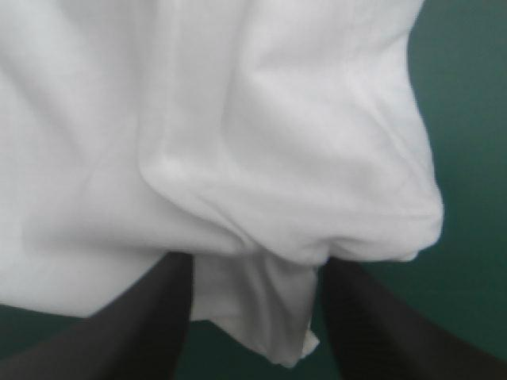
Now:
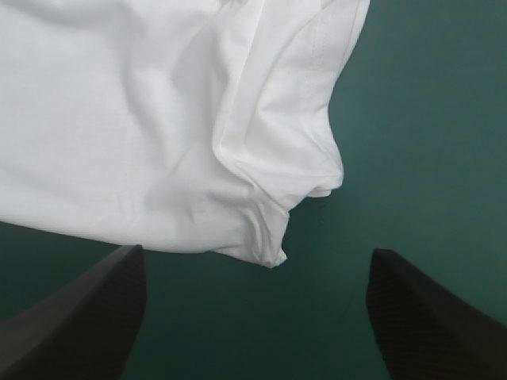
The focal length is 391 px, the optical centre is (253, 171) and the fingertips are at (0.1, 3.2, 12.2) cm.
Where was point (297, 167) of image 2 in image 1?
[343, 195]
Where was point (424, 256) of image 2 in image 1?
out of view
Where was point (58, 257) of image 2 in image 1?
out of view
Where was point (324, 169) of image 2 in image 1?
[406, 202]
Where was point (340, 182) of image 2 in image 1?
[438, 232]
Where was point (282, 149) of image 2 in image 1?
[303, 156]
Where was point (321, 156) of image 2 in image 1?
[398, 171]
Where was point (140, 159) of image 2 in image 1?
[23, 163]
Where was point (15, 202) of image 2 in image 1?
out of view
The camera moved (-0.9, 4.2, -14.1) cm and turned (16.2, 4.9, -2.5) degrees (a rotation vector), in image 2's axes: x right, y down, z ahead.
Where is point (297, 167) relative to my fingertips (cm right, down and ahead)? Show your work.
Same point in image 1: (343, 195)
Lens distortion: small
Corrected for the turn = (343, 195) rotated by (-16.2, -4.9, 2.5) degrees = (309, 313)
Parallax in y = 313 - 167 = 146 px
Pixels from centre = 313 - 171 = 142 px
Depth = (focal length * move down - pixels from centre * move ahead) / parallax = (391 * 4.2 - 142 * (-14.1)) / 146 = (1642.2 - (-2002.2)) / 146 = 3644.4 / 146 = 25.0 cm
Right of the camera = (x - centre x) * depth / focal length = (297 - 253) * 25.0 / 391 = 2.8 cm
Down from the camera = (y - centre y) * depth / focal length = (167 - 171) * 25.0 / 391 = -0.3 cm
From the fingertips = (right, down, depth) - fingertips = (2.8, -0.3, 25.0) - (0.1, 3.2, 12.2) = (2.7, -3.5, 12.8) cm
Between the fingers? no
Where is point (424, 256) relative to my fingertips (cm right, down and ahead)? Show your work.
Same point in image 1: out of view, so can't triangulate
Estimated depth ~ 26.5 cm
Right of the camera = (x - centre x) * depth / focal length = (424 - 253) * 26.5 / 391 = 11.6 cm
Down from the camera = (y - centre y) * depth / focal length = (256 - 171) * 26.5 / 391 = 5.8 cm
From the fingertips = (right, down, depth) - fingertips = (11.6, 5.8, 26.5) - (0.1, 3.2, 12.2) = (11.5, 2.6, 14.3) cm
Between the fingers? no
